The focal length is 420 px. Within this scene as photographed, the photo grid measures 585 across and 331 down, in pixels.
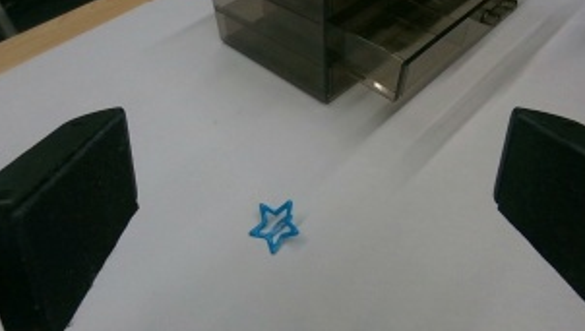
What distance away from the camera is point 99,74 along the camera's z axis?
0.37 meters

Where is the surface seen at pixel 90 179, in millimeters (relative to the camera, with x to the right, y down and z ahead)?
(-37, 2, 75)

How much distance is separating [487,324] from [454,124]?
0.464ft

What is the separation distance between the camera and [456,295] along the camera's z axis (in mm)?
222

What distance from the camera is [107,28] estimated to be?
42.2cm

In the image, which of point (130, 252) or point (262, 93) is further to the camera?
point (262, 93)

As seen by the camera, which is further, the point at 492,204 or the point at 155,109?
the point at 155,109

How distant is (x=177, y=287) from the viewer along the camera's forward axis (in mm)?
236

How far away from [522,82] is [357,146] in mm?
146

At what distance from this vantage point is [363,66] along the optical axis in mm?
277

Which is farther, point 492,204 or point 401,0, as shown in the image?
point 401,0

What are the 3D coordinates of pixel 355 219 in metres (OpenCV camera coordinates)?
(0.038, 0.032, 0.256)

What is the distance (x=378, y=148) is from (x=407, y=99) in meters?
0.06

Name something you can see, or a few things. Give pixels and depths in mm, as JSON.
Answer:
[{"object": "small blue star", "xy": [276, 225], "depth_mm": 257}]

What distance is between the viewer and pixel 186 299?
9.10 inches

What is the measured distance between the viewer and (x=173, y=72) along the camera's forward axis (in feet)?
1.20

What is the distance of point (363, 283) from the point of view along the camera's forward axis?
0.754 feet

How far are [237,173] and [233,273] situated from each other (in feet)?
0.24
